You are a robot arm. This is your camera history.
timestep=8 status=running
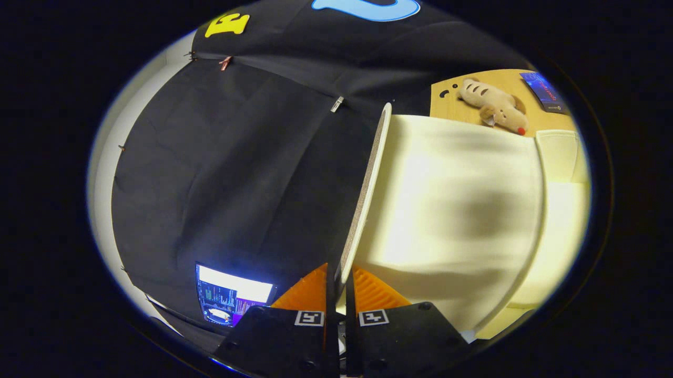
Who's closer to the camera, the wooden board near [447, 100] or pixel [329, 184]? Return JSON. {"estimate": "wooden board near [447, 100]"}
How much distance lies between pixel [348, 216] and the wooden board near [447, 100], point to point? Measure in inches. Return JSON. {"estimate_in": 27.2}
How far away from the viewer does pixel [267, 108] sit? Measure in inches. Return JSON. {"estimate_in": 24.7}
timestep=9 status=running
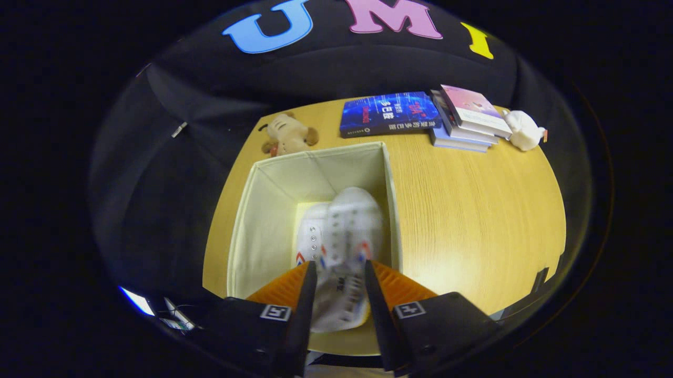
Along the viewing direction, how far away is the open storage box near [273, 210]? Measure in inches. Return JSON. {"estimate_in": 10.6}
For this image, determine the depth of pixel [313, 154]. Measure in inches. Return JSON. {"estimate_in": 8.4}
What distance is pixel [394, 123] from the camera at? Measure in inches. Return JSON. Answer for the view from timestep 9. {"estimate_in": 14.9}
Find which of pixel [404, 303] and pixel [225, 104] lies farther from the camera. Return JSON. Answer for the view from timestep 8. {"estimate": "pixel [225, 104]"}
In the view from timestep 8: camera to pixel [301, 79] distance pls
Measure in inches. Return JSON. {"estimate_in": 25.4}
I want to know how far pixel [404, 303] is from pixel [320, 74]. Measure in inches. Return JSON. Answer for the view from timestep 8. {"estimate_in": 36.5}
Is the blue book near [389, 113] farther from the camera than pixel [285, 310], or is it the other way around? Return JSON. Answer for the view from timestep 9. {"estimate": "blue book near [389, 113]"}
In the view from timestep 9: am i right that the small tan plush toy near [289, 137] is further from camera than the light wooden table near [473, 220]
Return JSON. {"estimate": true}
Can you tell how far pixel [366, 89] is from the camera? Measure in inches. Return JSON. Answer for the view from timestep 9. {"estimate_in": 22.3}
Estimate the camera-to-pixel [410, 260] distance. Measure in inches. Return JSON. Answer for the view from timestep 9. {"estimate_in": 10.7}
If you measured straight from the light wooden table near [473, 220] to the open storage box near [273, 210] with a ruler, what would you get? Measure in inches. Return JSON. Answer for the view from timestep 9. {"estimate_in": 15.0}
